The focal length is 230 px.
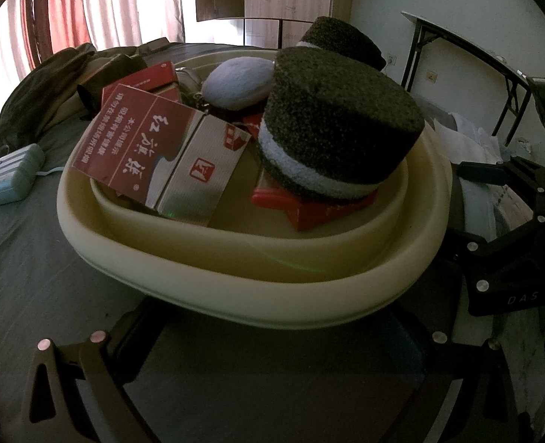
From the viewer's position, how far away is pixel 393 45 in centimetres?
126.7

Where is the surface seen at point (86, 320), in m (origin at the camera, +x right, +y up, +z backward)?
(-0.099, -0.053, -0.085)

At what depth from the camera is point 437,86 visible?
128.9cm

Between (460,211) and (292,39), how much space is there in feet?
5.98

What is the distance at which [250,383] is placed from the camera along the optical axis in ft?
0.26

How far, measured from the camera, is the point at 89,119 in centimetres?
19.6

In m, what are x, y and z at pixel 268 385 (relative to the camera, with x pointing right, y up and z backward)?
(-0.001, -0.070, -0.080)

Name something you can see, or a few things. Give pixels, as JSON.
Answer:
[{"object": "dark grey bedsheet", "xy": [21, 275]}, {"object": "cream basin", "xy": [204, 275]}, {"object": "red box", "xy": [308, 209]}]

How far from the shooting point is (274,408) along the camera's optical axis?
0.242ft

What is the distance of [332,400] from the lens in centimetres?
7.6

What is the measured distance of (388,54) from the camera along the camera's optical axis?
4.439 feet

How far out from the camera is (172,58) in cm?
33.0

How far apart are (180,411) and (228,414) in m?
0.02
